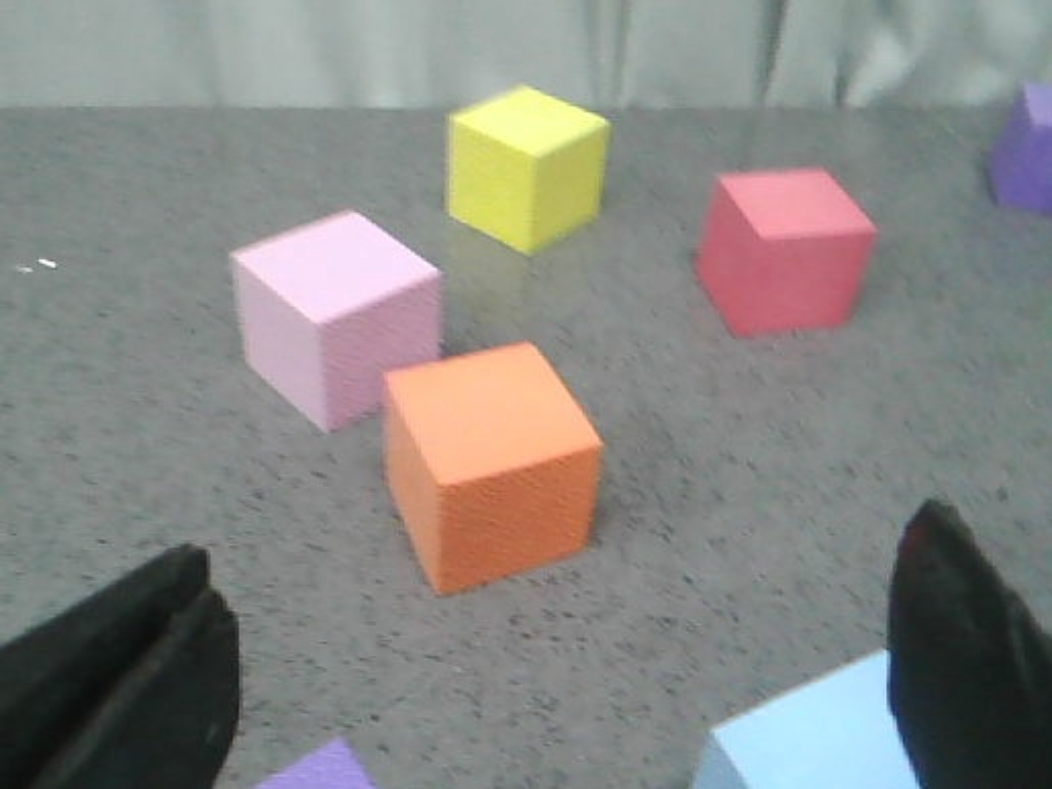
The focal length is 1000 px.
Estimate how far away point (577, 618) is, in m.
0.360
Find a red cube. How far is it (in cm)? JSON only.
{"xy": [789, 240], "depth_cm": 46.2}
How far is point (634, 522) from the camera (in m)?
0.398
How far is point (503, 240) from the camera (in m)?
0.543
